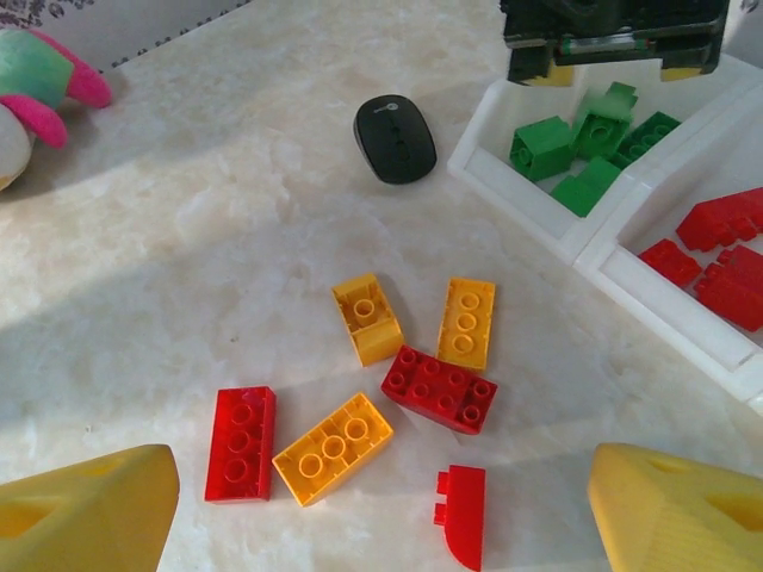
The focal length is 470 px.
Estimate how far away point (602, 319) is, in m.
0.32
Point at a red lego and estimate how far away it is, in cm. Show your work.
Location: (244, 416)
Edges: (237, 501), (245, 389)
Apparent span = sqrt((245 - 237)^2 + (501 - 389)^2) = 112 px
Physical span: about 6.3 cm
Depth = focal length * physical span / apparent span = 470 * 6.3 / 112 = 26.4 cm
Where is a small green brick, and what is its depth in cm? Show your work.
Location: (541, 154)
Edges: (511, 160), (571, 140)
Apparent span = sqrt((571 - 511)^2 + (160 - 140)^2) = 63 px
Physical span: about 4.9 cm
Depth = focal length * physical span / apparent span = 470 * 4.9 / 63 = 36.6 cm
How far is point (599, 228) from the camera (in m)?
0.29
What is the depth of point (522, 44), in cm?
25.1
